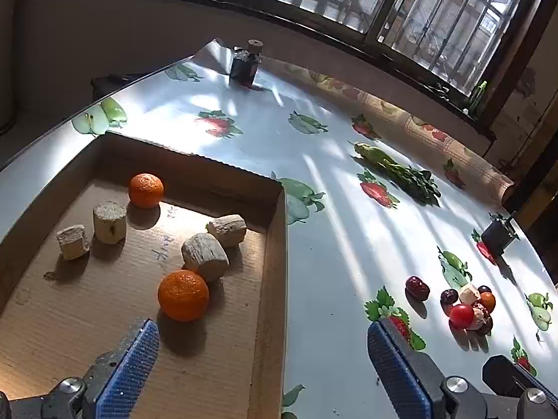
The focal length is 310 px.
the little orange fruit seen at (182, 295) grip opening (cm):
3.5
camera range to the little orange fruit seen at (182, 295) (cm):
19.8
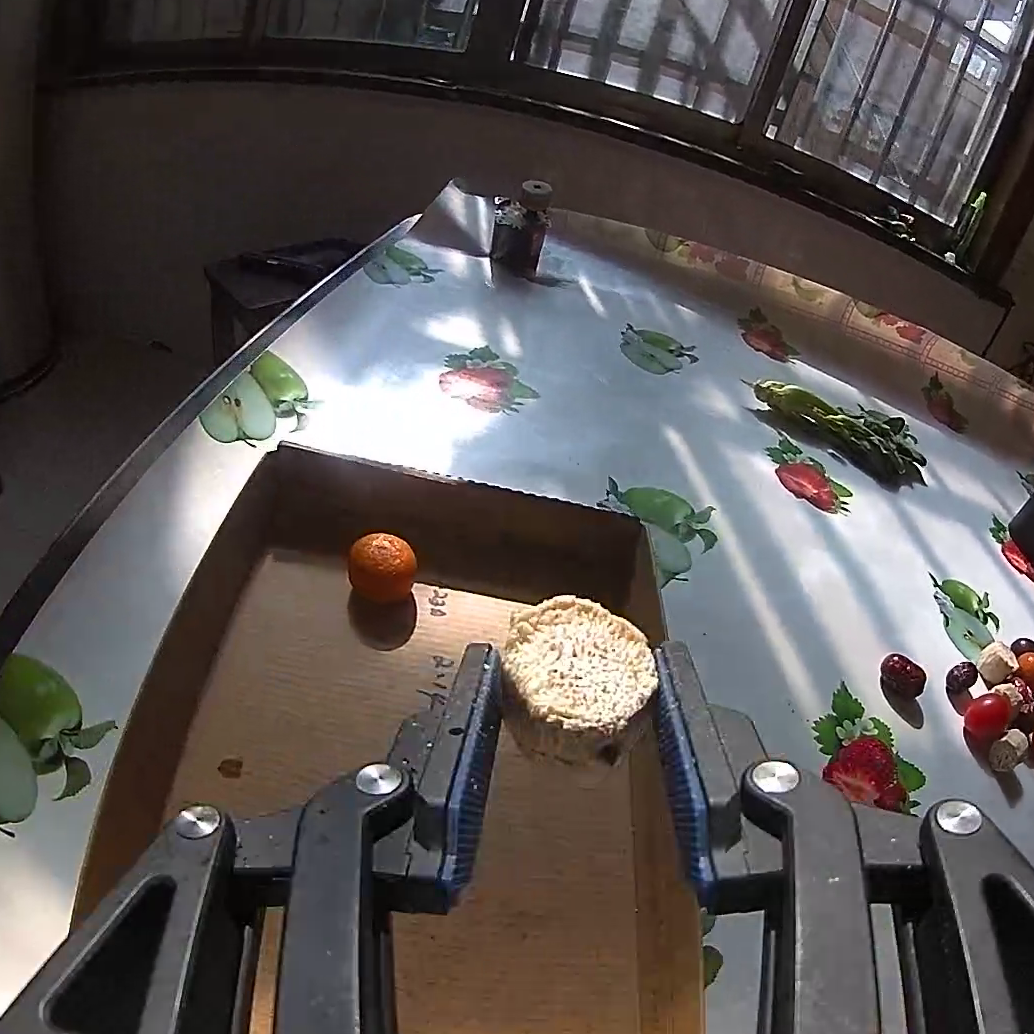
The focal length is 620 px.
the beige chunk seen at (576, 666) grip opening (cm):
2.8
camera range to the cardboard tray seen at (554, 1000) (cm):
17.0
